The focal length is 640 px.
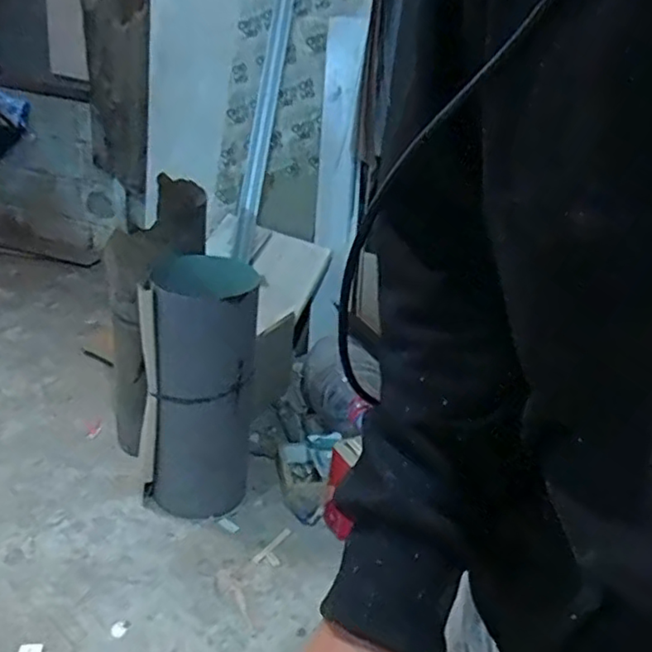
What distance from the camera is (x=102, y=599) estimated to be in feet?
4.692

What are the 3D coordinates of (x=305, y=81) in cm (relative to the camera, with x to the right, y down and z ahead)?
(-7.2, -87.3, 227.7)

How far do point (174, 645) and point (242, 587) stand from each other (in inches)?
7.89

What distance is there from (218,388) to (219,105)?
162.1 cm

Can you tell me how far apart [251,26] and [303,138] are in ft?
1.352

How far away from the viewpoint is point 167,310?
139.0cm

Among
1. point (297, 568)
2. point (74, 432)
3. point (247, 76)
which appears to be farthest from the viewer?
point (247, 76)

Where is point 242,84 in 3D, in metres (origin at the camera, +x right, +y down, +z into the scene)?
(-0.297, -0.863, 2.282)

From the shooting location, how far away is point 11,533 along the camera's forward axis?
1581 millimetres

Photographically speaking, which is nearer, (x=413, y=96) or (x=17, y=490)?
(x=17, y=490)

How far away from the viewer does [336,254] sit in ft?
7.345

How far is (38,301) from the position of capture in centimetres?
269.4

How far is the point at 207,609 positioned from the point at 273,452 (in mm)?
654

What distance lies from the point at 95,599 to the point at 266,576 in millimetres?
386

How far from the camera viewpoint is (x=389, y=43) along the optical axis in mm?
1937

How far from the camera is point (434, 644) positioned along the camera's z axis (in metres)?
0.345

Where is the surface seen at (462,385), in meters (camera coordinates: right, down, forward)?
(0.077, 0.034, 0.361)

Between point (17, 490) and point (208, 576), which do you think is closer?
point (208, 576)

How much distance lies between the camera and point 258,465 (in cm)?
181.1

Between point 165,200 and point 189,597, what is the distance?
102.4cm

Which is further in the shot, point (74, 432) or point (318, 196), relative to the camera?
point (318, 196)

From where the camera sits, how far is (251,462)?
70.66 inches

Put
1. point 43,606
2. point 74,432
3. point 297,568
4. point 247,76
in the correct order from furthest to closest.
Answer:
point 247,76
point 74,432
point 297,568
point 43,606
